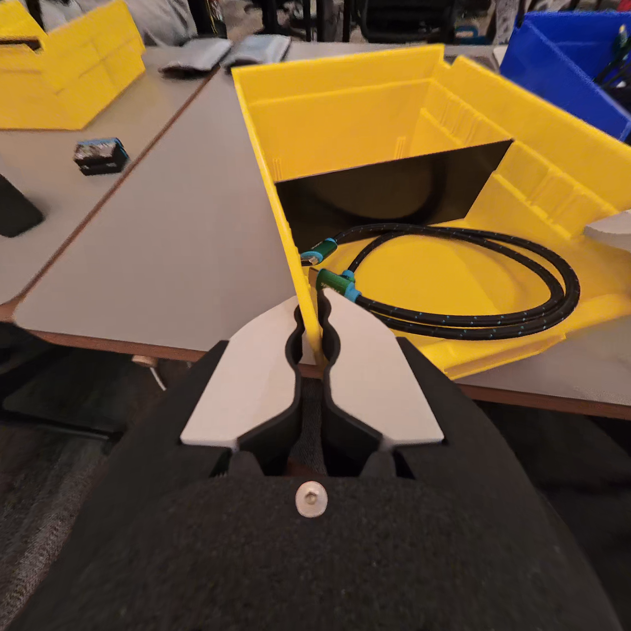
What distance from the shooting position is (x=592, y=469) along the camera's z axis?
0.756ft

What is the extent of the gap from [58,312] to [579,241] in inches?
16.46

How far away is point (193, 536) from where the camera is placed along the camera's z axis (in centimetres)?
4.4

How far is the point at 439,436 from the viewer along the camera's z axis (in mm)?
64

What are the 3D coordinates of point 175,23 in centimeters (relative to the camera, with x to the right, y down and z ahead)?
(-38.1, -79.2, 71.8)

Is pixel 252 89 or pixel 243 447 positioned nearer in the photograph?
pixel 243 447

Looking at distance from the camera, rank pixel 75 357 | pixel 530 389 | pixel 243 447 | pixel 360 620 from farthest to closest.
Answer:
pixel 75 357 > pixel 530 389 > pixel 243 447 > pixel 360 620

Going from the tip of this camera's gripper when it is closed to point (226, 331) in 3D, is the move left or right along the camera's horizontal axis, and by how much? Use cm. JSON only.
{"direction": "left", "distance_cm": 7.3}

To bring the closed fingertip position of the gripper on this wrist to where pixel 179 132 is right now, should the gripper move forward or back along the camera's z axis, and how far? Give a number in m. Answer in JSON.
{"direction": "forward", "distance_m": 0.259}

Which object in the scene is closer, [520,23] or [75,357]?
[520,23]

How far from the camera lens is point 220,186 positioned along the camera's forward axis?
1.076 feet

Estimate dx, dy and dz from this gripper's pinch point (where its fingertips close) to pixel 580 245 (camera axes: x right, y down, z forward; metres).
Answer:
(0.185, -0.039, 0.040)

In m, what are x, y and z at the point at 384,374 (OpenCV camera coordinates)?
(0.021, 0.018, 0.080)

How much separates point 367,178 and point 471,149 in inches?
3.37

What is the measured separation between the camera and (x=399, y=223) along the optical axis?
24.4 centimetres

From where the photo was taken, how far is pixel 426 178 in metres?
0.220

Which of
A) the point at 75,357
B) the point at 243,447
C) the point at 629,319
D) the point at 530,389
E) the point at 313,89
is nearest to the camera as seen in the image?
the point at 243,447

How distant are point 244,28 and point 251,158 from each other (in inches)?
159.66

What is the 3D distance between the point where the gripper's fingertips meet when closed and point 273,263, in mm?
130

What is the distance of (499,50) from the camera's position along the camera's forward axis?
53.5 cm

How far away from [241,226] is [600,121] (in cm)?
32.2

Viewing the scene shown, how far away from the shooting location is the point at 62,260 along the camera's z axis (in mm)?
268

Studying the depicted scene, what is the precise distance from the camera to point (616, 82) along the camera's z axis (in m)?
0.321

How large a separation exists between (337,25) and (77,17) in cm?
245.5

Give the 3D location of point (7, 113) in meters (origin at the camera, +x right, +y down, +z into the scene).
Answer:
(-0.489, -0.320, 0.420)

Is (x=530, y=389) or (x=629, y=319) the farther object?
(x=629, y=319)

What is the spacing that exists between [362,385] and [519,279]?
0.713 feet
